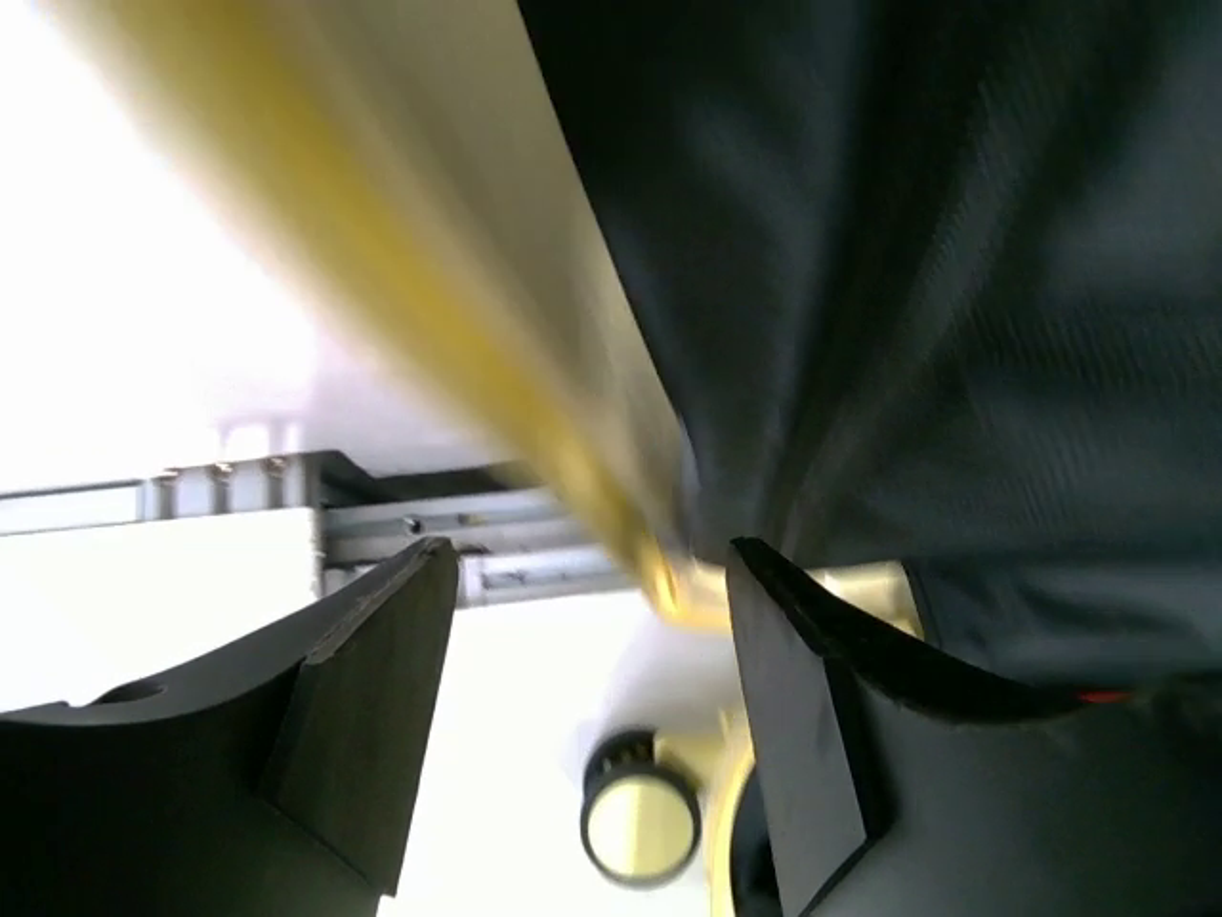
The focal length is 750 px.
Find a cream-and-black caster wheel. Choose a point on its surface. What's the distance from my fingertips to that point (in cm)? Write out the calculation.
Where the fingertips would meet: pixel (586, 551), depth ~ 14.9 cm
Cream-and-black caster wheel: pixel (642, 807), depth ~ 34.3 cm
Forward = object depth - fingertip depth = 34.3 - 14.9 = 19.4 cm
Right of the fingertips ~ 1.8 cm
Down from the fingertips ~ 14.0 cm
Total distance = sqrt(forward**2 + right**2 + down**2) = sqrt(19.4**2 + 1.8**2 + 14.0**2) = 24.0 cm
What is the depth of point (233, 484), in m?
0.416
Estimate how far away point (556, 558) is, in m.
0.414
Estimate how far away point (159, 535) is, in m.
0.405
